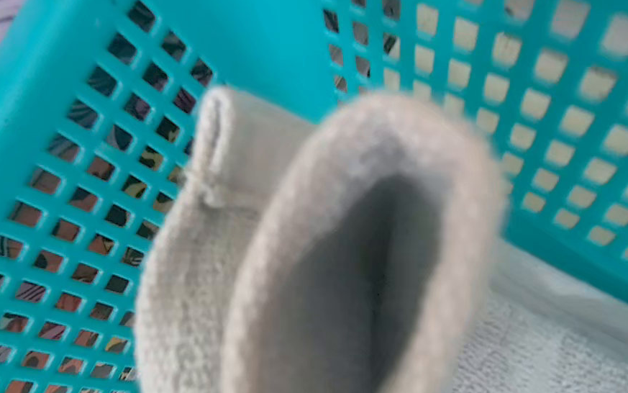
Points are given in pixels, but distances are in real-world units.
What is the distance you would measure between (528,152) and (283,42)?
0.283 ft

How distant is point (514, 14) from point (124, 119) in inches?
4.35

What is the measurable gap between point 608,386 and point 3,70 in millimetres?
195

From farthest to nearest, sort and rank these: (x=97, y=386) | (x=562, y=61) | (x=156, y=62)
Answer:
(x=97, y=386) > (x=156, y=62) > (x=562, y=61)

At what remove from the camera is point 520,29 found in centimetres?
11.6

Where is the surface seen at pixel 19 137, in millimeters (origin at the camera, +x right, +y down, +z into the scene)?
(-80, -15, 127)

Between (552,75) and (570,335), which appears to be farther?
(570,335)

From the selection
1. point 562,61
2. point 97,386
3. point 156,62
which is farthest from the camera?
point 97,386

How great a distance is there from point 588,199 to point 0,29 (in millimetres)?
185

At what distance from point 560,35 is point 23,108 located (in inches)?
5.17

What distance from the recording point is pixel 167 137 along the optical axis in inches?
6.65

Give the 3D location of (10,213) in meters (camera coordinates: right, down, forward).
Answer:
(-0.087, 0.005, 0.134)

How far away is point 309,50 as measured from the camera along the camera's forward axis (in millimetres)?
170

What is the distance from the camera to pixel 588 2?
0.102 m

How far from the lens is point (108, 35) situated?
13.7cm

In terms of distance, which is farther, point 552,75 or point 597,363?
point 597,363

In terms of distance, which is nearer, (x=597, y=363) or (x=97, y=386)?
(x=597, y=363)

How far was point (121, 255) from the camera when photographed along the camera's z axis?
0.167m

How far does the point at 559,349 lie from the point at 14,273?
0.172 meters

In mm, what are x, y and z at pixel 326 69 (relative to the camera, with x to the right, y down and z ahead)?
(4, -40, 173)

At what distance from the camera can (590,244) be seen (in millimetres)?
155

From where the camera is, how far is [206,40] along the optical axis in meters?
0.163

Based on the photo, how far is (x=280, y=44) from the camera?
174 millimetres
